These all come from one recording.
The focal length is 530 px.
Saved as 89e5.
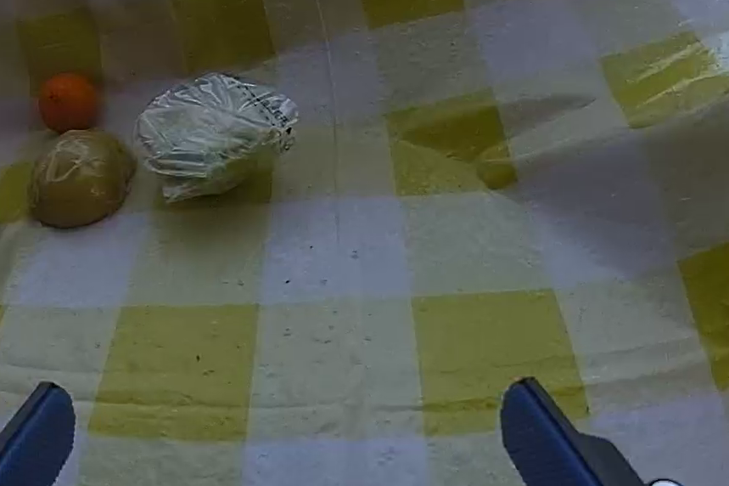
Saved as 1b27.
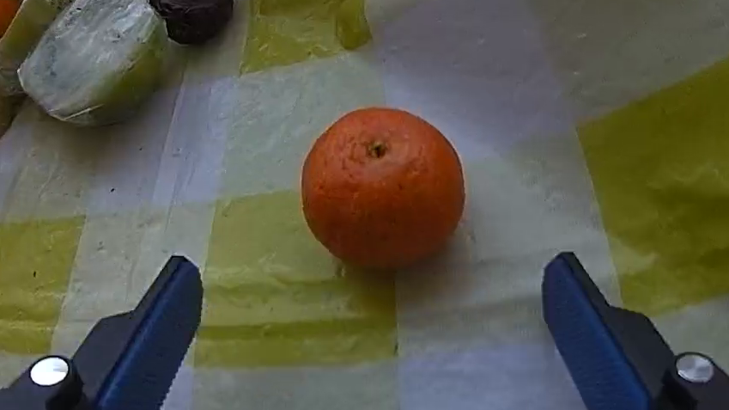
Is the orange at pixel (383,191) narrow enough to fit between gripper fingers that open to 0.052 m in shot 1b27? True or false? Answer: True.
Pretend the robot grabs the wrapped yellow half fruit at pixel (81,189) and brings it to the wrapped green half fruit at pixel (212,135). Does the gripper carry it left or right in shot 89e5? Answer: Right.
